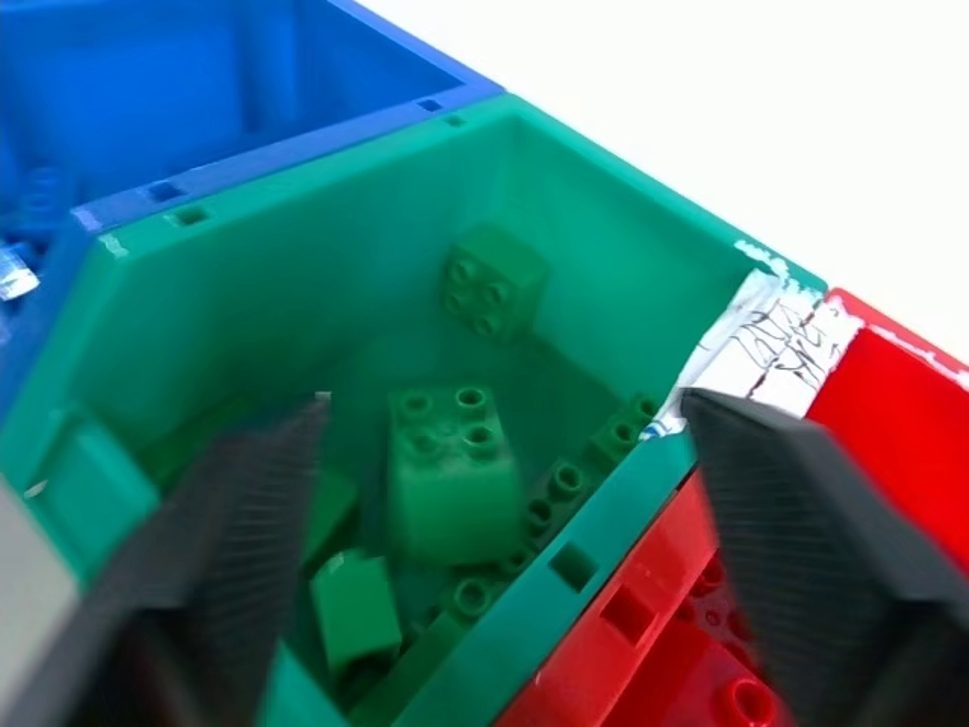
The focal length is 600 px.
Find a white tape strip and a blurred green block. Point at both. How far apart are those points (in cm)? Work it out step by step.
White tape strip: at (766, 340), depth ≈ 15.3 cm
Blurred green block: at (453, 468), depth ≈ 16.0 cm
Difference across the image ≈ 8.8 cm
Depth difference = 16.0 - 15.3 = 0.7 cm
Straight-line distance = √(difference across the image² + depth difference²) = √(8.8² + 0.7²) = 8.8 cm
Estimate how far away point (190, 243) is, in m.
0.131
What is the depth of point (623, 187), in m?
0.187
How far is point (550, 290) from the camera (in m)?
0.219
